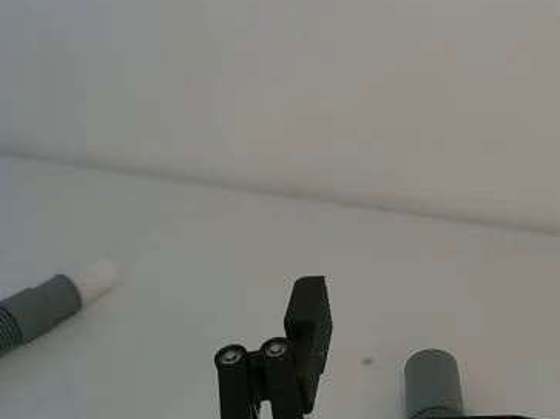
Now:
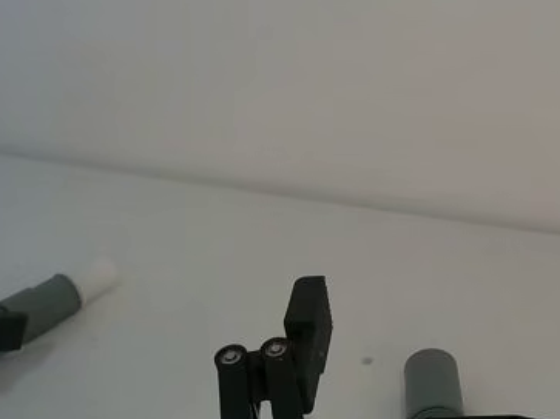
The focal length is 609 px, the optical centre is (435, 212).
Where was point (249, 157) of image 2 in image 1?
[249, 159]
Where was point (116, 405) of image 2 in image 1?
[115, 405]
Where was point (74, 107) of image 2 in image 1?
[75, 108]
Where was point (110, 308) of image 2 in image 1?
[110, 309]
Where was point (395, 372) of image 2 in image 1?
[395, 372]
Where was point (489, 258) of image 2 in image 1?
[489, 258]
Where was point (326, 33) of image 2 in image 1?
[326, 34]
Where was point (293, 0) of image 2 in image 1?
[294, 2]
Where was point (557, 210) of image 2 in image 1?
[557, 211]
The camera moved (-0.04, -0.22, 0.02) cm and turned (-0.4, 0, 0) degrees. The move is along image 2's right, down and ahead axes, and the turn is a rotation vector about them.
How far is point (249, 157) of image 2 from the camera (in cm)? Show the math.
In image 1: (249, 159)
Lens distortion: small
Corrected for the turn = (249, 159) rotated by (0.4, 0, 0) degrees = (249, 155)
Disparity in y = 155 − 157 = -2 px, too small to triangulate
Depth ≈ 51.3 cm
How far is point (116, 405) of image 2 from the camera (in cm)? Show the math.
In image 1: (115, 405)
Lens distortion: small
Corrected for the turn = (115, 405) rotated by (0.4, 0, 0) degrees = (116, 400)
Disparity in y = 400 − 405 = -5 px, too small to triangulate
Depth ≈ 29.6 cm
